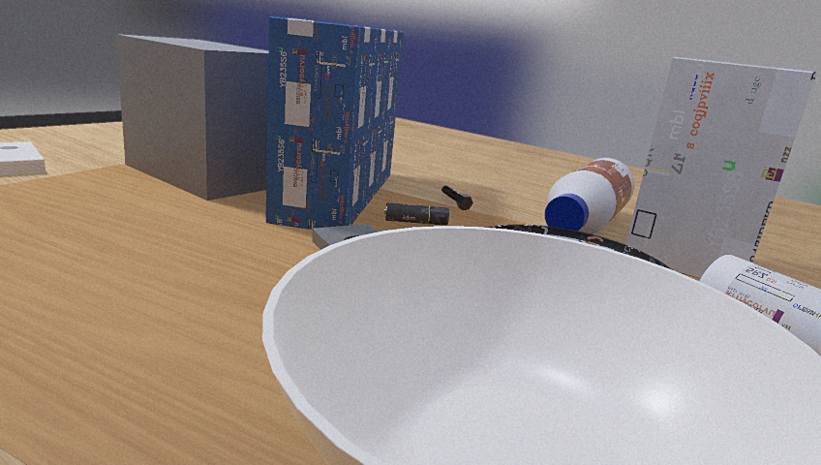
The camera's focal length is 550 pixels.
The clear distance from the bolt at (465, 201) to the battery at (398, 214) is 1.6 in.
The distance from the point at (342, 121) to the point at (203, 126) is 4.8 in.
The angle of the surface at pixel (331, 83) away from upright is 0°.
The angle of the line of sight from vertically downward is 70°.
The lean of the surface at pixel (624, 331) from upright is 36°.
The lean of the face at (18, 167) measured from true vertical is 0°.
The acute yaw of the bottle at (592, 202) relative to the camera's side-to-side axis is 59°.
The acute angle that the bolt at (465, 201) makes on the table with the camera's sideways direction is 68°.
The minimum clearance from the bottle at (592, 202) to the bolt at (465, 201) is 2.6 in.
